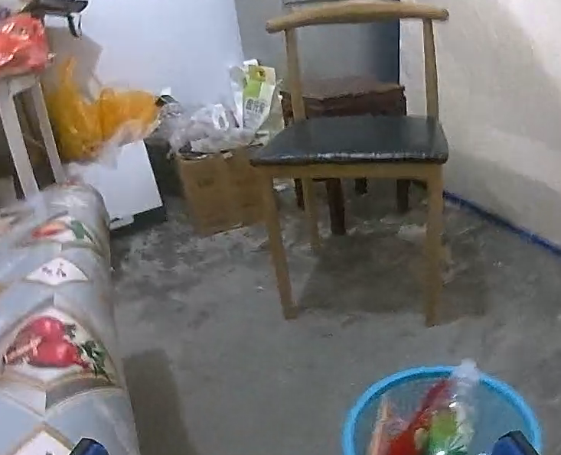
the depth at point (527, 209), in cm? 132.1 centimetres
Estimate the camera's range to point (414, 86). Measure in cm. 173.0 centimetres
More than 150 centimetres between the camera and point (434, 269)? nope
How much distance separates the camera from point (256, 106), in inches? 75.2 inches
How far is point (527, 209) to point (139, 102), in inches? 61.5 inches
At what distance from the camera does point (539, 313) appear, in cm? 101.3 centimetres
